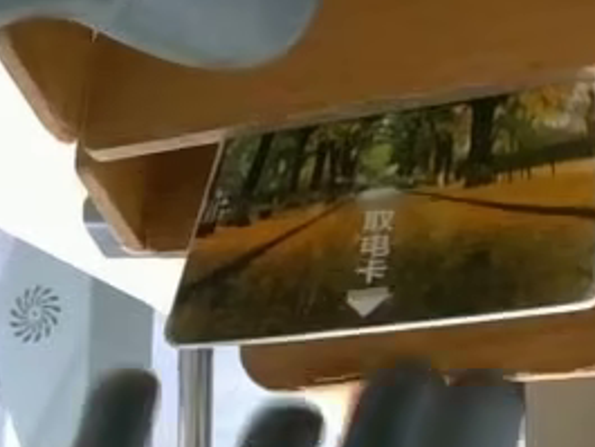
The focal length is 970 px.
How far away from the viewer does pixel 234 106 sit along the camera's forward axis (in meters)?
0.145

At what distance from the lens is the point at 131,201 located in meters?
0.167

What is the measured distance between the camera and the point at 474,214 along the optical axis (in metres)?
0.119

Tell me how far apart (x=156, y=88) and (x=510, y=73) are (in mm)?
55

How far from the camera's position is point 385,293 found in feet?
0.375

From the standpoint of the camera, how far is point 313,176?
0.134m

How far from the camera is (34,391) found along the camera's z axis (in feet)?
4.861

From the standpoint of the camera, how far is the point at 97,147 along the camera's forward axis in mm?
153

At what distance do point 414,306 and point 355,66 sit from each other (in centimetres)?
4.3

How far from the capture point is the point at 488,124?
5.10 inches

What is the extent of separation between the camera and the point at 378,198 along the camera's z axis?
127mm

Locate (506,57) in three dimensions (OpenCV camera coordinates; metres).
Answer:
(0.028, -0.022, 0.131)

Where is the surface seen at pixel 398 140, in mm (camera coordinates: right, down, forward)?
(14, -11, 134)

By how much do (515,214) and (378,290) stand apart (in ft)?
0.062

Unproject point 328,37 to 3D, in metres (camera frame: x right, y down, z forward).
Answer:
(0.005, -0.027, 0.144)
